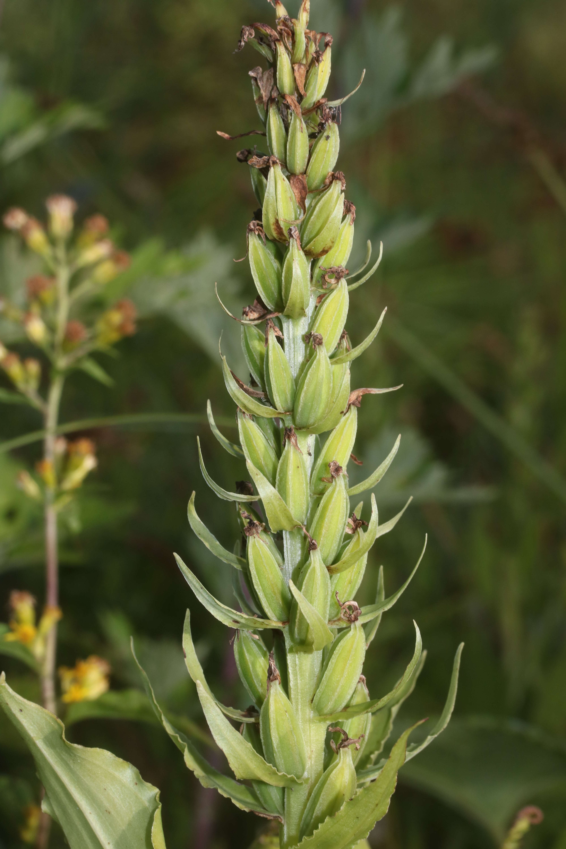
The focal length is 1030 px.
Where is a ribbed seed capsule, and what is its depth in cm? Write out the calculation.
Pixel: (281, 729)
Opposite edges: (270, 656), (291, 774)
Size in pixels = √((291 − 270)² + (774 − 656)²) = 120 px
True size ≈ 1.4 cm
Distance from the camera = focal length × true size / size in pixels = 1030 × 1.4 / 120 = 12.0 cm
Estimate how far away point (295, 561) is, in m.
0.13
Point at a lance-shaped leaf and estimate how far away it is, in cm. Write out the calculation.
Pixel: (200, 763)
Opposite edges: (132, 644), (263, 816)
Size in pixels = √((263 − 132)² + (816 − 644)²) = 216 px
True size ≈ 2.7 cm
Distance from the camera = focal length × true size / size in pixels = 1030 × 2.7 / 216 = 12.9 cm
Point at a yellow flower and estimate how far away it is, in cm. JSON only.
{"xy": [85, 679], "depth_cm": 17.1}
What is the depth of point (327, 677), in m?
0.13
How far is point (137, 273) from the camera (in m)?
0.23
